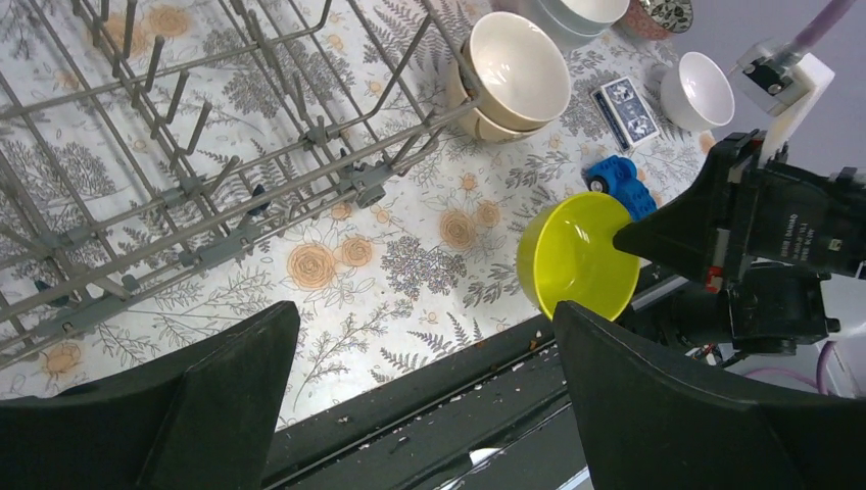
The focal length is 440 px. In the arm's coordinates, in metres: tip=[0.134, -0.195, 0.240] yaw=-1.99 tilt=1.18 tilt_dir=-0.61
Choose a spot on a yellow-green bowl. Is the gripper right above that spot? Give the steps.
Yellow-green bowl: at (572, 267)
Going straight down, the gripper lands at: (310, 341)
Offset right in the picture ≈ 0.213 m
Offset up in the picture ≈ 0.069 m
Picture right, in the arm's axes = (cos(yaw), sin(yaw)) = (cos(-1.99), sin(-1.99)) = (-0.407, -0.913)
Picture up, in the arm's axes = (-sin(yaw), cos(yaw)) = (0.913, -0.407)
Move = offset right * picture right + offset up * picture up = 0.213 * (-0.407, -0.913) + 0.069 * (0.913, -0.407) = (-0.024, -0.223) m
New position = tip + move = (0.134, -0.195) + (-0.024, -0.223) = (0.110, -0.418) m
Distance to move = sqrt((-0.024)^2 + (-0.223)^2) = 0.224 m
Lined up (within 0.02 m)? 0.224 >= 0.02, so no
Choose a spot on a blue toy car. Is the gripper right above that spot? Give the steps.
Blue toy car: at (612, 176)
Going straight down, the gripper lands at: (310, 341)
Offset right in the picture ≈ 0.320 m
Offset up in the picture ≈ 0.196 m
Picture right, in the arm's axes = (cos(yaw), sin(yaw)) = (cos(-1.99), sin(-1.99)) = (-0.407, -0.913)
Picture up, in the arm's axes = (-sin(yaw), cos(yaw)) = (0.913, -0.407)
Move = offset right * picture right + offset up * picture up = 0.320 * (-0.407, -0.913) + 0.196 * (0.913, -0.407) = (0.049, -0.372) m
New position = tip + move = (0.134, -0.195) + (0.049, -0.372) = (0.183, -0.567) m
Distance to move = sqrt(0.049^2 + (-0.372)^2) = 0.375 m
Lined up (within 0.02 m)? 0.375 >= 0.02, so no
